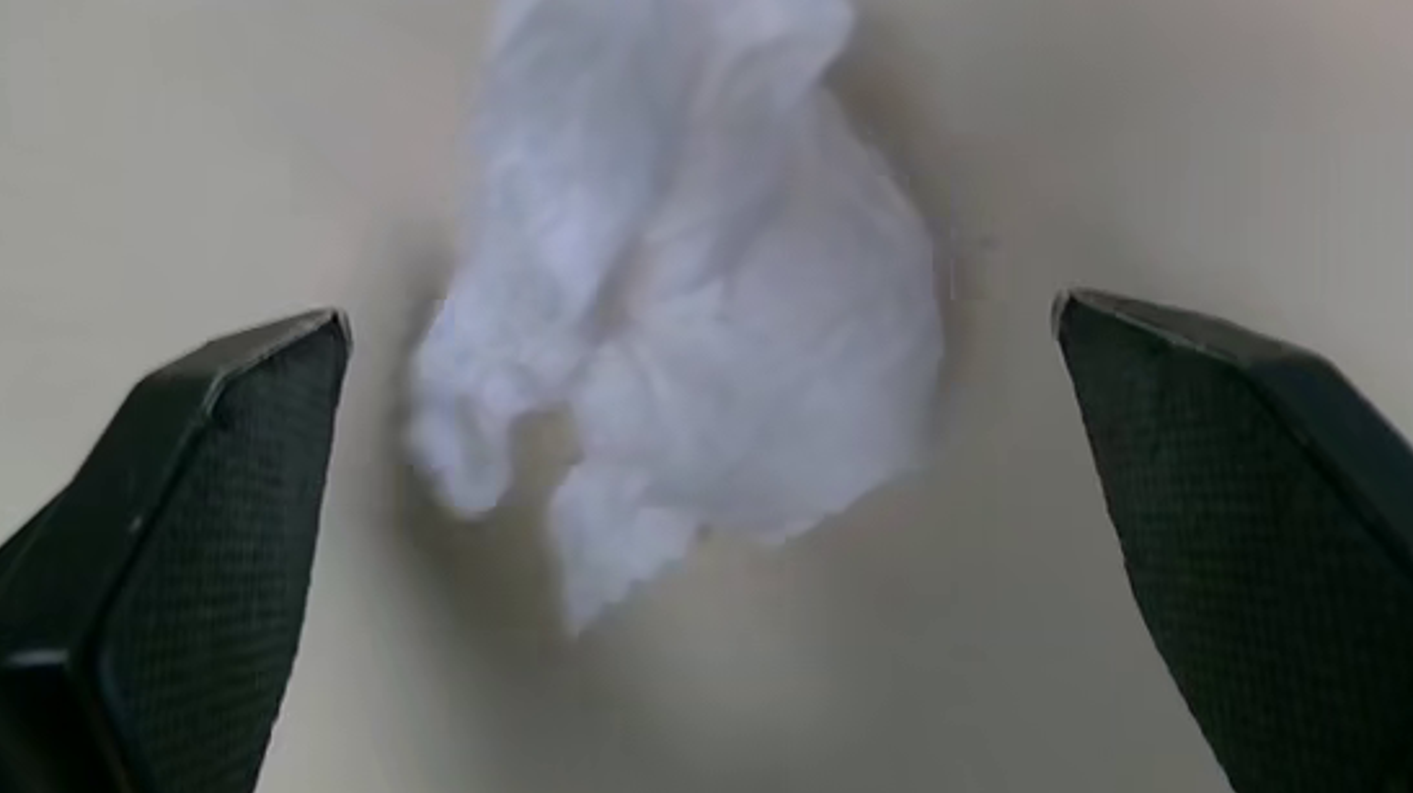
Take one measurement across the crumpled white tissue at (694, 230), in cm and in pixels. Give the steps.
Physical span ≈ 5.5 cm
Edge pixels: (429, 321), (886, 166)
Span in pixels = √((886 − 429)² + (321 − 166)²) = 483 px
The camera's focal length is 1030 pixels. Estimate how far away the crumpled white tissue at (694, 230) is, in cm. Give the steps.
Distance = focal length × physical span ÷ span in pixels = 1030 × 5.5 ÷ 483 = 11.7 cm
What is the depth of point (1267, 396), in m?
0.069
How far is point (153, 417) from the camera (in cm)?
6.9
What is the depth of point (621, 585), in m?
0.109
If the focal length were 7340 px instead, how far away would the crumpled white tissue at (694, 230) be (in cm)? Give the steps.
Distance = focal length × physical span ÷ span in pixels = 7340 × 5.5 ÷ 483 = 83.6 cm
